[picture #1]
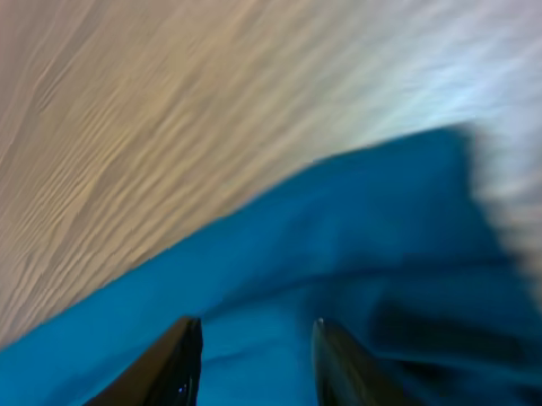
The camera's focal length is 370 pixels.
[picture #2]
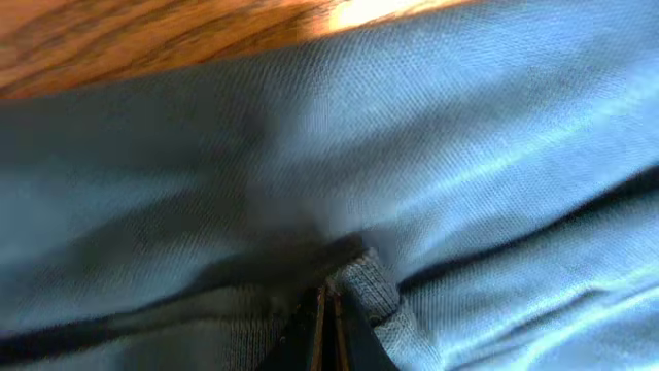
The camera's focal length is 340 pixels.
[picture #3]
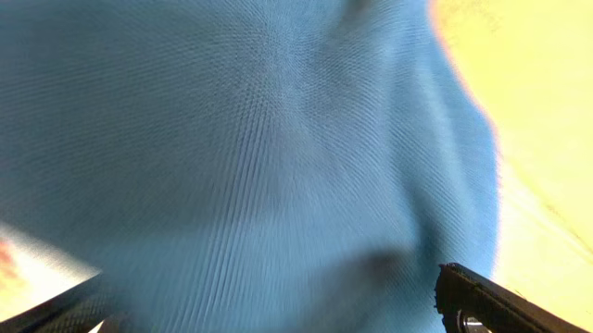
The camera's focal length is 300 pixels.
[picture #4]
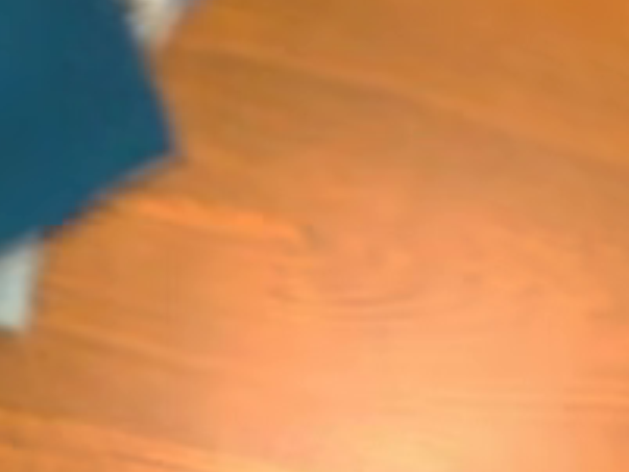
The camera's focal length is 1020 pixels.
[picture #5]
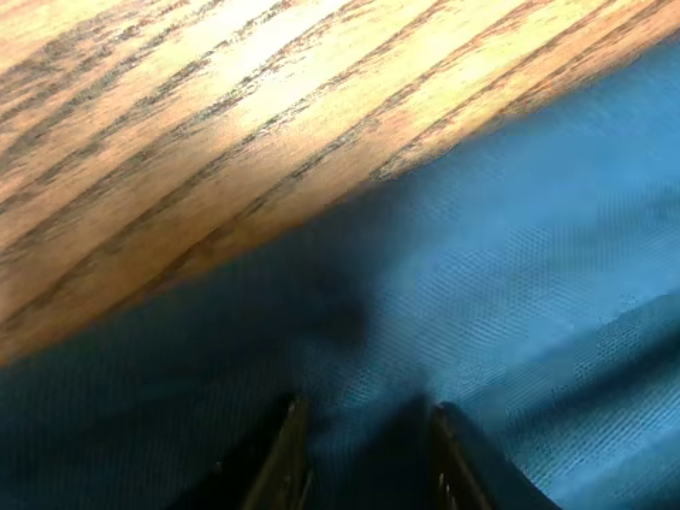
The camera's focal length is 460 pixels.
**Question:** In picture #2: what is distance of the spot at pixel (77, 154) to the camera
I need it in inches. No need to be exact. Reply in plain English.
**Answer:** From the look of it, the spot at pixel (77, 154) is 3 in from the camera.

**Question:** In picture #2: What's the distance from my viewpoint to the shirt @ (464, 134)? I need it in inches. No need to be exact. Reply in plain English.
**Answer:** From the lens, the shirt @ (464, 134) is about 4 in away.

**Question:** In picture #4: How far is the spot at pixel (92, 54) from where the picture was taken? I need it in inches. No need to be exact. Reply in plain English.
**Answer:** The spot at pixel (92, 54) appears at a camera distance of 15 in.

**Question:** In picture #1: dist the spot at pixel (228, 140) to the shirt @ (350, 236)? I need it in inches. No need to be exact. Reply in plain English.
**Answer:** The spot at pixel (228, 140) and the shirt @ (350, 236) are 3 in apart.

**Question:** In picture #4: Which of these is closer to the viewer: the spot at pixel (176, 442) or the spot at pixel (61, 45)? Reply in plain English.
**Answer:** Checking the spot at pixel (176, 442) against the spot at pixel (61, 45), the one with less depth is the spot at pixel (61, 45).

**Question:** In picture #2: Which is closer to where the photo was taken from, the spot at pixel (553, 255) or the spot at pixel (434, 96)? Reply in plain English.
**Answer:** Between the spot at pixel (553, 255) and the spot at pixel (434, 96), the one closer to the camera is the spot at pixel (434, 96).

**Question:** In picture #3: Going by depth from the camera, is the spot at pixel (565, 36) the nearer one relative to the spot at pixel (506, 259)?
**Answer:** Yes.

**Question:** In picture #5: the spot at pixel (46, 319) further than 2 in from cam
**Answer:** Yes.

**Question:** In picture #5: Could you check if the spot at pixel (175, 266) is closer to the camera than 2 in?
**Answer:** No.

